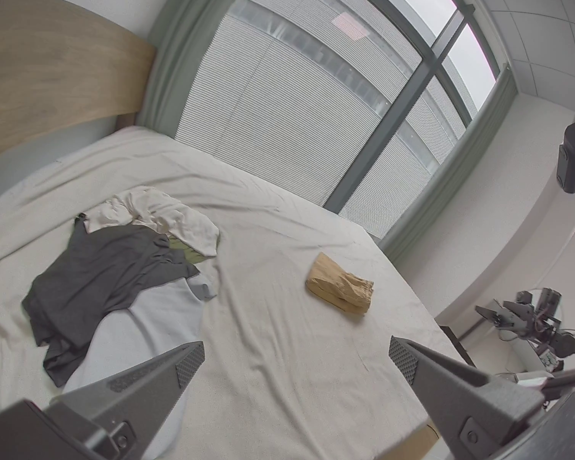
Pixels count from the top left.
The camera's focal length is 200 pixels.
Prompt: Could you work out the distance between the spot at (173,246) and the spot at (121,331)? In m, please. Just the number.
Response: 0.24

Prompt: Could you work out the distance between the spot at (345,185) and the spot at (432,153)? In m, please. Just the number.
Response: 0.96

Prompt: Could you work out the distance between the spot at (460,292) and the spot at (366,212)? In m, please. Just the number.
Response: 1.24

